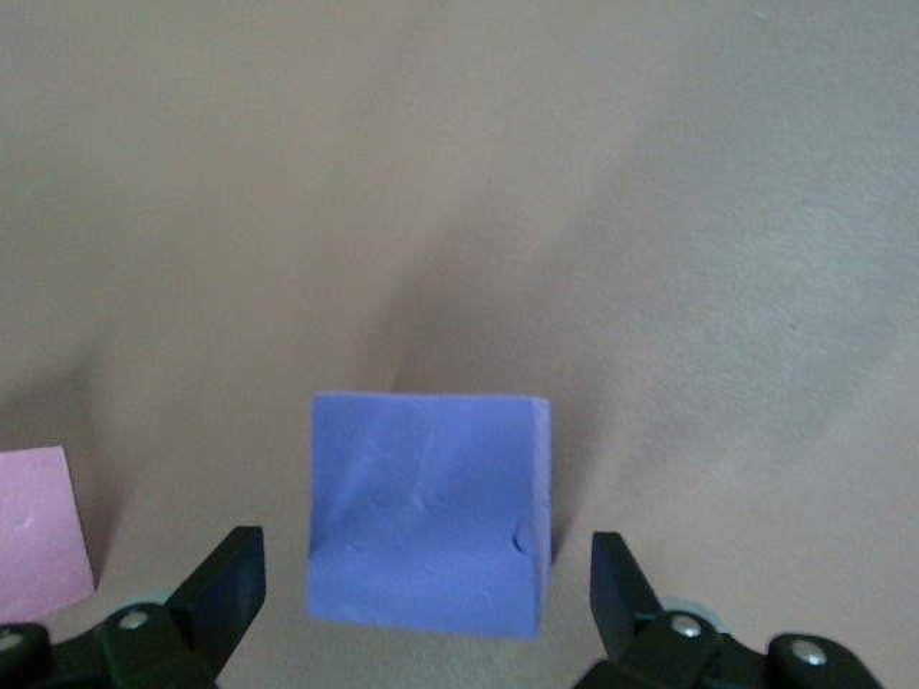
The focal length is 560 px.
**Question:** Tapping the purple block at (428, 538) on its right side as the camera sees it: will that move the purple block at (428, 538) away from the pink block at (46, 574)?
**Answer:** no

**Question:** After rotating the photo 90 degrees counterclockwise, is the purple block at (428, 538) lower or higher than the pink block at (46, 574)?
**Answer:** higher

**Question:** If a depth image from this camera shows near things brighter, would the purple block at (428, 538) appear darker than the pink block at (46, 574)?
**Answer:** no

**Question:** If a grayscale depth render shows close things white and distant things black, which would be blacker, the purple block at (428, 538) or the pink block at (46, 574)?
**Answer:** the pink block

